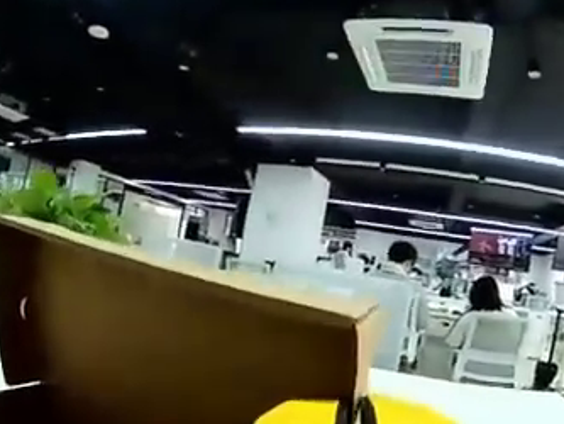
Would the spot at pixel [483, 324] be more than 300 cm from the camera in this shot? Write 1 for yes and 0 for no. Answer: 0
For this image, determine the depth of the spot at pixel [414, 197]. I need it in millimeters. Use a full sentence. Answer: The spot at pixel [414, 197] appears at a camera distance of 4463 mm.
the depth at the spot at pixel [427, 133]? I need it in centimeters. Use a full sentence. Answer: Along the camera's viewing axis, the spot at pixel [427, 133] is 353.4 cm out.
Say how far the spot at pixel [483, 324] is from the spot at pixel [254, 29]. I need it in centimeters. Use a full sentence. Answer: The 3D distance between the spot at pixel [483, 324] and the spot at pixel [254, 29] comes to 277.4 cm.
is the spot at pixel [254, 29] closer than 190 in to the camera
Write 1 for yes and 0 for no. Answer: 1
